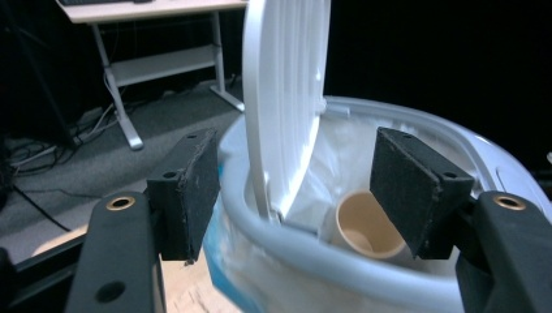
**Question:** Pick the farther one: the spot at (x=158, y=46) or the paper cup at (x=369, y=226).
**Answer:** spot at (x=158, y=46)

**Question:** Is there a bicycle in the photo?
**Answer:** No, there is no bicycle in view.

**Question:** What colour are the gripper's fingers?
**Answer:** The gripper's fingers are black.

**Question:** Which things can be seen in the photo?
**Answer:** A bin with a raised lid and a plastic liner, a cup inside it, gripper fingers, a table, cables and a carpeted floor are in view.

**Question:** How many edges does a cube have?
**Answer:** Twelve edges

